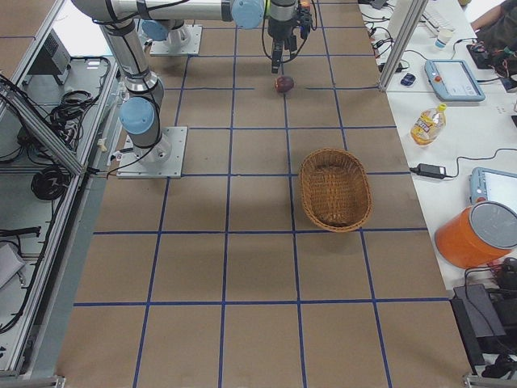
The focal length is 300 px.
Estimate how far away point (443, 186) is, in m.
1.239
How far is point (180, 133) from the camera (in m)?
1.273
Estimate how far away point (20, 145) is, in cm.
205.7
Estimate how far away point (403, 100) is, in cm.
148.1
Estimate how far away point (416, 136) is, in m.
1.335
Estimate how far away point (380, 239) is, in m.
1.046
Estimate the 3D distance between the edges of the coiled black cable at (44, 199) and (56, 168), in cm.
21.2
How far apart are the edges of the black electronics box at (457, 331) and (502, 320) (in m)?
0.135
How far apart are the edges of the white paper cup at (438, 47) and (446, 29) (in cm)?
10.5
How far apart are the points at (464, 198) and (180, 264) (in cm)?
113.9
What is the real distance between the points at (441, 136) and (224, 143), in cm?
97.5
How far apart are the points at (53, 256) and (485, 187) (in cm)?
218.4
